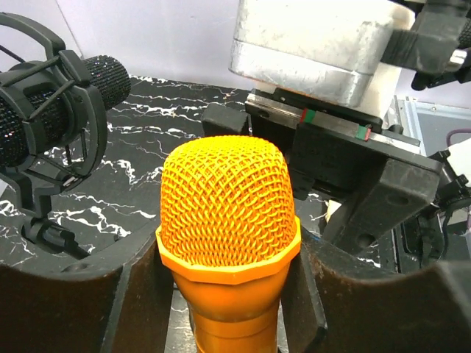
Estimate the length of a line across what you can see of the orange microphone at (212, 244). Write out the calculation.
True span ≈ 4.5 cm
Endpoints: (158, 244), (299, 244)
Span in pixels = 299 − 158 = 141 px
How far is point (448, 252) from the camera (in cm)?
51.5
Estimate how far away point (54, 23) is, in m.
0.620
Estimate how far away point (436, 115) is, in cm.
68.0
